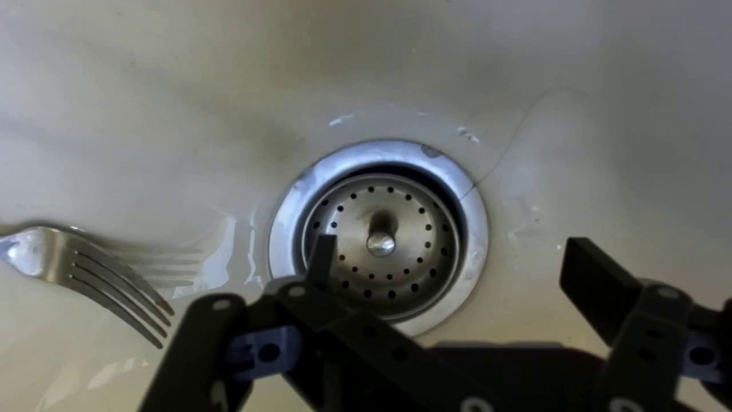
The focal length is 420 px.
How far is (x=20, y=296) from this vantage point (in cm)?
18.6

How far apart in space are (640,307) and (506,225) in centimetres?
11.1

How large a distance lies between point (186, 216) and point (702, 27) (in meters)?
0.24

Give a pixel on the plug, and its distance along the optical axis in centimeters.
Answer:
(394, 265), 21.7 centimeters

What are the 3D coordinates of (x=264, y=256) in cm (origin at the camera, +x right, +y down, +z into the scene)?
(-4.9, 2.3, 19.9)

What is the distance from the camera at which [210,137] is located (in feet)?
0.57

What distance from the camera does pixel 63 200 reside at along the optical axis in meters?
0.17

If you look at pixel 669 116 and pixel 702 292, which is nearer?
pixel 669 116

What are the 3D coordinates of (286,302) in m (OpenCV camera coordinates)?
(-0.021, 0.025, 0.110)

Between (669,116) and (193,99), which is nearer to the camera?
(193,99)

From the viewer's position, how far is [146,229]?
0.18 metres

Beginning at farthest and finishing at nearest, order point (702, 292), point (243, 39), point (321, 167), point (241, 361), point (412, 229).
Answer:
1. point (702, 292)
2. point (412, 229)
3. point (321, 167)
4. point (243, 39)
5. point (241, 361)

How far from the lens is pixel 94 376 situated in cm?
20.5

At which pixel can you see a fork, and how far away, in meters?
(103, 274), 0.181 meters

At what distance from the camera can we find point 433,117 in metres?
0.19

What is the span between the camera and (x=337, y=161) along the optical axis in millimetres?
189

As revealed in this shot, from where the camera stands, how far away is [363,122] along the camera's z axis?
7.21 inches

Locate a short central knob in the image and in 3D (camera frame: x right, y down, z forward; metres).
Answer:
(381, 245), at (0.007, 0.019, 0.210)

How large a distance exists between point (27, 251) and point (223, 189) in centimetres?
8.3

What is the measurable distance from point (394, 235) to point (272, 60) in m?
0.10
